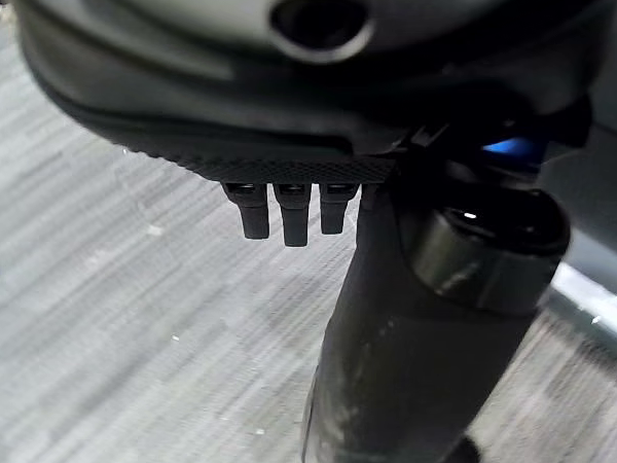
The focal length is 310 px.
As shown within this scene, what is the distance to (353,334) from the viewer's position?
7.4cm

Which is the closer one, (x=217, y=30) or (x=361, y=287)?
(x=217, y=30)

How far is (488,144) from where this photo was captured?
62mm

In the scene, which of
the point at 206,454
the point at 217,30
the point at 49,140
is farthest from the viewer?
the point at 49,140

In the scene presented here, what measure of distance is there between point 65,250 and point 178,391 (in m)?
0.47

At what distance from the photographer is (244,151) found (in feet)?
0.21

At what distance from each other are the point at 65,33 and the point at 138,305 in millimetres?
725

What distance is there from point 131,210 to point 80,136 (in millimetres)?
387

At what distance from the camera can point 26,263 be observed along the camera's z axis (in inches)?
30.49

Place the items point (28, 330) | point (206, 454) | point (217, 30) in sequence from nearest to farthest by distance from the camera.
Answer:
point (217, 30)
point (206, 454)
point (28, 330)

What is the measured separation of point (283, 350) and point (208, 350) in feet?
0.48

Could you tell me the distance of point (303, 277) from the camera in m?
0.63

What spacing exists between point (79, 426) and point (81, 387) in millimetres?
68

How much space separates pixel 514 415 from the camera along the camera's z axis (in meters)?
0.47

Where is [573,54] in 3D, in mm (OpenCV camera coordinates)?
(41, -27, 47)

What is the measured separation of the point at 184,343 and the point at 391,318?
0.64 meters

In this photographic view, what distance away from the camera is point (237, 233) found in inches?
28.06

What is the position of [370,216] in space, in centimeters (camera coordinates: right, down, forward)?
(1.5, -0.3, 7.2)

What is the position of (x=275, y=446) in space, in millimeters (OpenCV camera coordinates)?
(-54, 351, 504)

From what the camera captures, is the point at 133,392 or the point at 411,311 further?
the point at 133,392

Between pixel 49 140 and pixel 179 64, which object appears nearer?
pixel 179 64

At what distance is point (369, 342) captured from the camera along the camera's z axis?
0.230 feet

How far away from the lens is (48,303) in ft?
2.31
